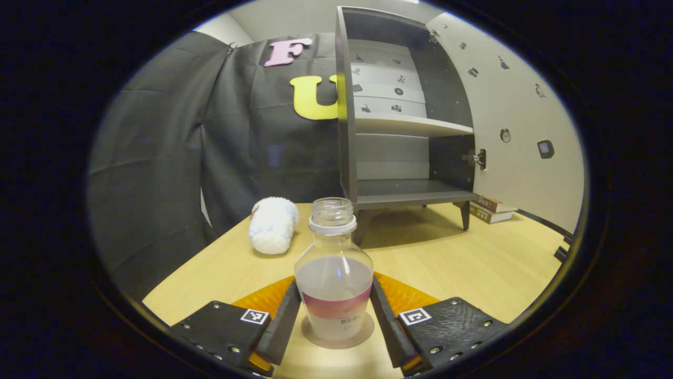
Between point (408,305) and point (404,208), the one that lies farther from the camera is point (404,208).
Between point (379,132) and point (408,305), the distance is 549 mm.
From where the picture was taken, point (443,182) is about 520 mm away.
The distance separating point (443,182) and point (360,233) is roughly 381 mm.
The camera is separated from point (379,132) by 518 mm.
Seen from the camera, point (376,226) lies at a depth of 523 mm.
